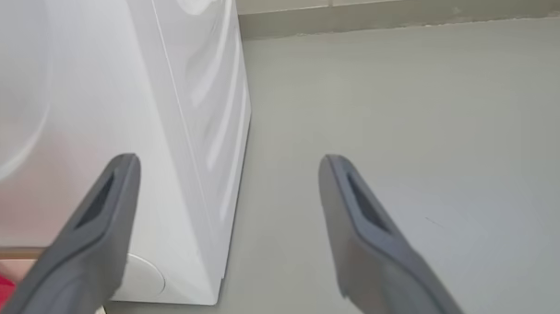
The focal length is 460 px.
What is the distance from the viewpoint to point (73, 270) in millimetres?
66

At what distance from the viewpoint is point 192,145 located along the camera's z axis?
1.484ft

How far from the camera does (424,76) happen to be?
907 millimetres

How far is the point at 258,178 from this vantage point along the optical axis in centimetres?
72.8

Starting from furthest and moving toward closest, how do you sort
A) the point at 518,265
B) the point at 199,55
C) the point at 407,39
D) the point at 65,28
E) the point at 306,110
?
1. the point at 407,39
2. the point at 306,110
3. the point at 518,265
4. the point at 199,55
5. the point at 65,28

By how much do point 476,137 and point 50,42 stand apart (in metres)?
0.659

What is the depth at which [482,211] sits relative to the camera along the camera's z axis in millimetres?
651

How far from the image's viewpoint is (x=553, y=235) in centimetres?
61.4

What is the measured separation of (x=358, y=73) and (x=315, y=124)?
19.4cm

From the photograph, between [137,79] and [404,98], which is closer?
[137,79]

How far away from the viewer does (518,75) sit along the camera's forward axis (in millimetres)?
880

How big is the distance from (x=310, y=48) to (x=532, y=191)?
54.4 cm

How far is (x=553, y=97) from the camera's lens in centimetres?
82.2

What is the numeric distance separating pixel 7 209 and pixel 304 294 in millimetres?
351

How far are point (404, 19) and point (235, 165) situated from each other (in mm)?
584

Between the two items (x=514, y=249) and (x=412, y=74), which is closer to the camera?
(x=514, y=249)

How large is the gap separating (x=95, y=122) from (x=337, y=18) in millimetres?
764

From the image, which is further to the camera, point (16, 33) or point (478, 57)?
point (478, 57)

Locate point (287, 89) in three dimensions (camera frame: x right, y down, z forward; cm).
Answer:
(1.5, -13.6, 91.8)

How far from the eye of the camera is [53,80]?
1.113 feet

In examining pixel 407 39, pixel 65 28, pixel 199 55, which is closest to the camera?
pixel 65 28

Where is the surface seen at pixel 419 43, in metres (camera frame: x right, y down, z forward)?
(0.300, -0.247, 1.005)

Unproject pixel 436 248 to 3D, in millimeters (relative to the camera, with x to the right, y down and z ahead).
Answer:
(191, 110, 613)
